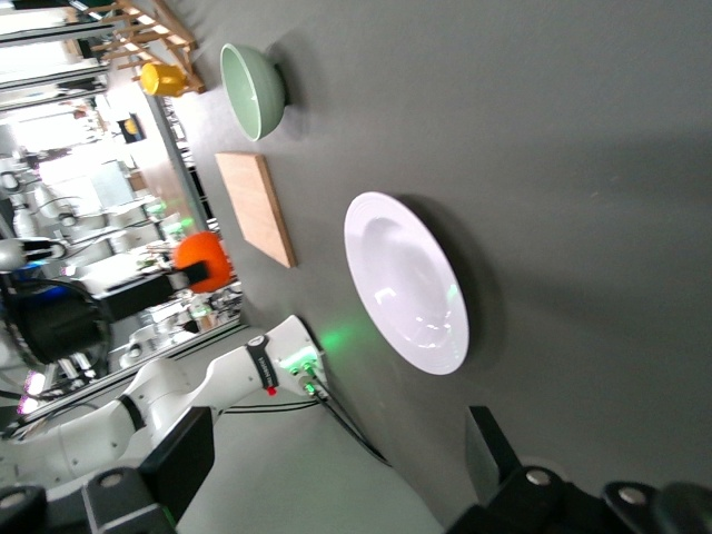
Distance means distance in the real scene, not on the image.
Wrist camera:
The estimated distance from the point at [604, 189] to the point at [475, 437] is 208 mm.
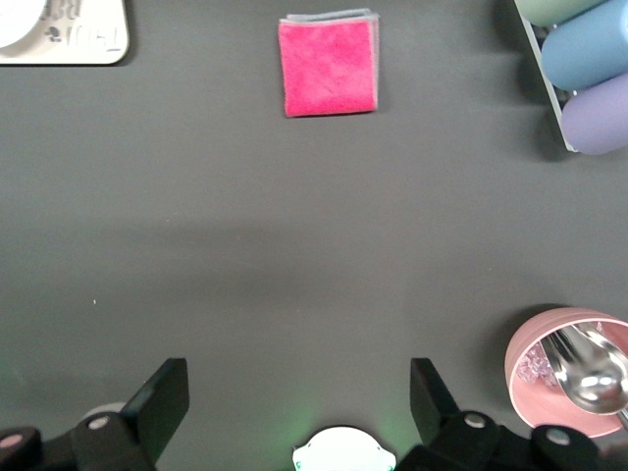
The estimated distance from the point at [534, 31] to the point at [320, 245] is 385 mm.
